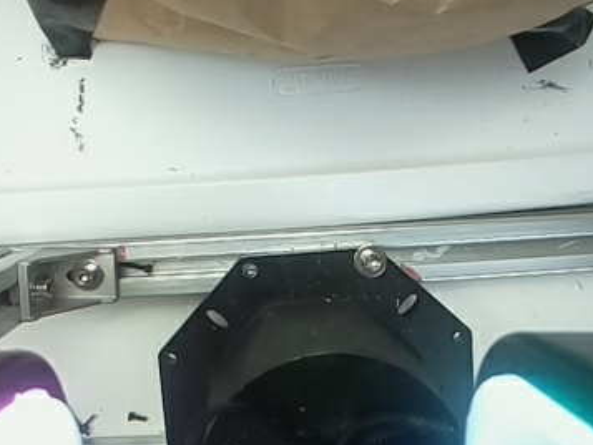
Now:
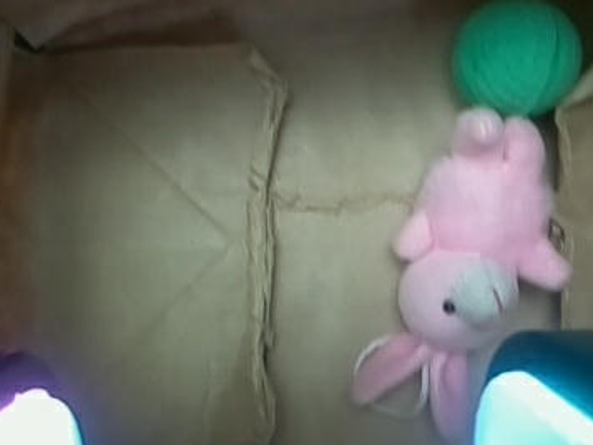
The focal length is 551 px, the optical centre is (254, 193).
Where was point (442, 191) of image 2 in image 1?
out of view
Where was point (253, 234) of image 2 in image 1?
out of view
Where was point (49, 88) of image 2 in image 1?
out of view
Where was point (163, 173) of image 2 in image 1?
out of view
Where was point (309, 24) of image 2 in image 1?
out of view
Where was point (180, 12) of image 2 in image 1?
out of view
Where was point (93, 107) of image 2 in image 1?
out of view
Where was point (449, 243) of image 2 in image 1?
out of view
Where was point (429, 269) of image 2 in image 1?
out of view
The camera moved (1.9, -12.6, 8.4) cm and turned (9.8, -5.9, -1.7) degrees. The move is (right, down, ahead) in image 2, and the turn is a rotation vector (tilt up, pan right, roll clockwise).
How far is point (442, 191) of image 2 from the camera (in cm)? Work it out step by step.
Match in image 1: out of view, so can't triangulate
Estimated depth ≈ 17.1 cm
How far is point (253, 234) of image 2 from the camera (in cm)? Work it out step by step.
Match in image 1: out of view, so can't triangulate
Estimated depth ≈ 19.5 cm
